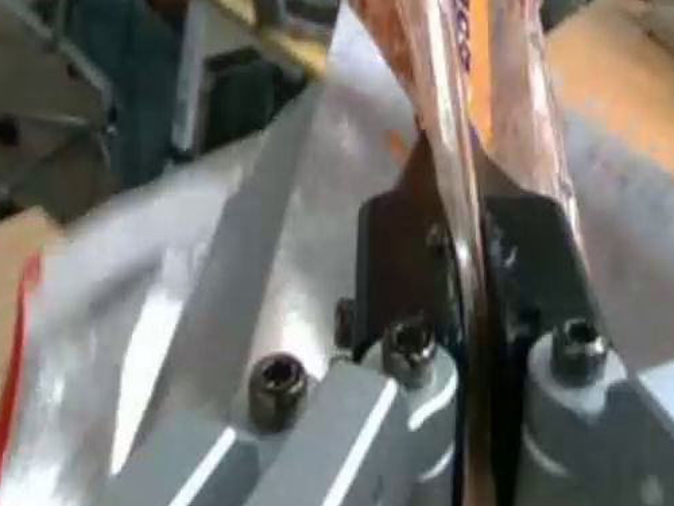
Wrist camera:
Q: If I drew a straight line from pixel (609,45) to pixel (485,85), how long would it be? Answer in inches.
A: Somewhere around 76.3 inches.
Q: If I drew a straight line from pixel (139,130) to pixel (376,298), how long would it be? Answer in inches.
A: Somewhere around 69.3 inches.
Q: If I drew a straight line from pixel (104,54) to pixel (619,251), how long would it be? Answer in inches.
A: Somewhere around 63.9 inches.
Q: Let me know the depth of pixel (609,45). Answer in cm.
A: About 186.8 centimeters.
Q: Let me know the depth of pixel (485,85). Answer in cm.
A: Its depth is about 14.8 centimeters.
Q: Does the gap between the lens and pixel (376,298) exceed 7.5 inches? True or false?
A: false
